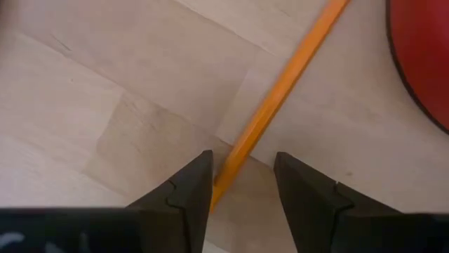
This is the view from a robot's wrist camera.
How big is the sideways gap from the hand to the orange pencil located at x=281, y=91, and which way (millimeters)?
15 mm to the right
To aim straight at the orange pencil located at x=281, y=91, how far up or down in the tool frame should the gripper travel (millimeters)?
34 mm up
